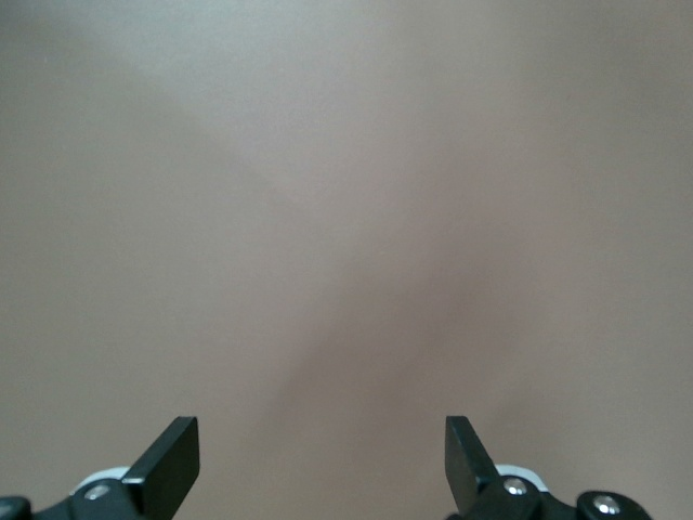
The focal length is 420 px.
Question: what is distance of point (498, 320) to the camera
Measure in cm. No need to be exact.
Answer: 39 centimetres.

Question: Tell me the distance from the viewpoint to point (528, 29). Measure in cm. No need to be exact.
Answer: 38 centimetres.

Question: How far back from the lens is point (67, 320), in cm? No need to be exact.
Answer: 37 centimetres.

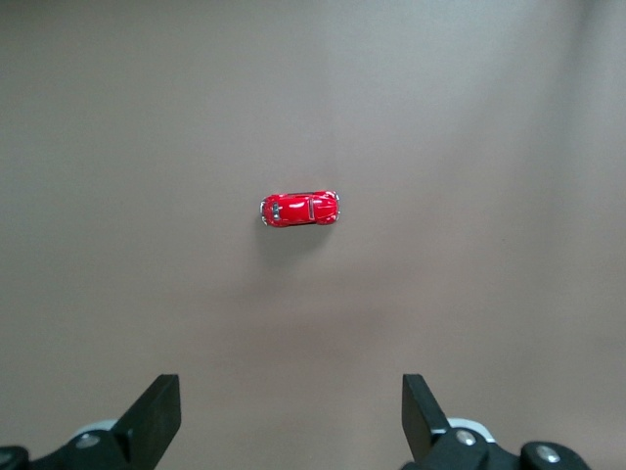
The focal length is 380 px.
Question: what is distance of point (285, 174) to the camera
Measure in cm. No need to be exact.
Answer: 55 centimetres.

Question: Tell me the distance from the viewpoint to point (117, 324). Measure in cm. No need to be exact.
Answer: 57 centimetres.

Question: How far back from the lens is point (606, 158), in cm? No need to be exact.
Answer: 55 centimetres.

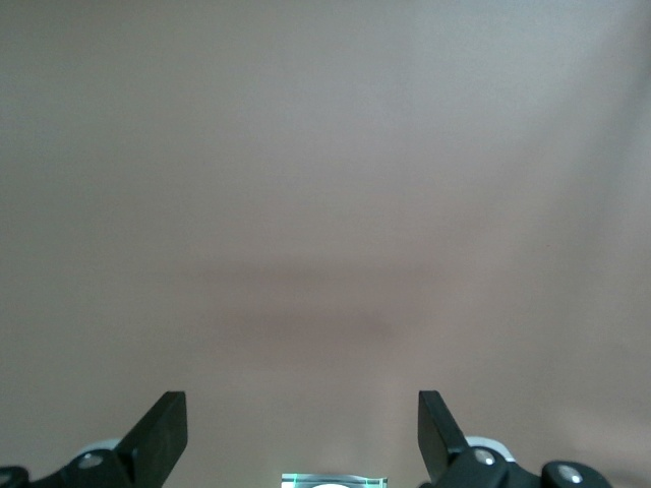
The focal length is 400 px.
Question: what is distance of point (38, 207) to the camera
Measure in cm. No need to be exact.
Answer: 63 centimetres.

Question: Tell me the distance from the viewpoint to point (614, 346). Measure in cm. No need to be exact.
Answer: 68 centimetres.

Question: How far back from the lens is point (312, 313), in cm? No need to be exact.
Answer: 66 centimetres.

